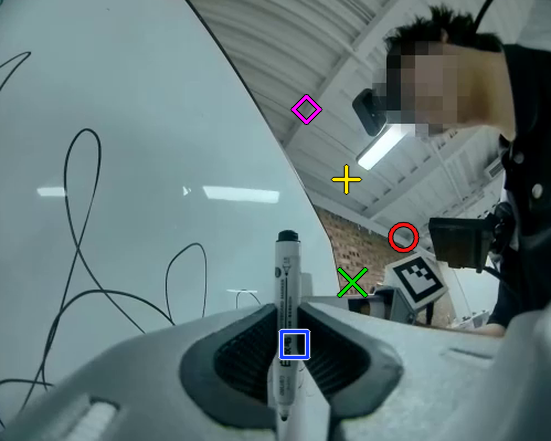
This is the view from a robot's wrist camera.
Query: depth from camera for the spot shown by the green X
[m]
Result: 1.52 m
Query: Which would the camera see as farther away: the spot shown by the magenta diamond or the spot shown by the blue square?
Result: the spot shown by the magenta diamond
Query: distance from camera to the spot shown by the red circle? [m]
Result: 3.21 m
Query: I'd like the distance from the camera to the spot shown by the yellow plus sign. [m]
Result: 2.13 m
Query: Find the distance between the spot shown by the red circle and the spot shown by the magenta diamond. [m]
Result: 3.51 m
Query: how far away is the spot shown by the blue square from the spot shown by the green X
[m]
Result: 1.71 m
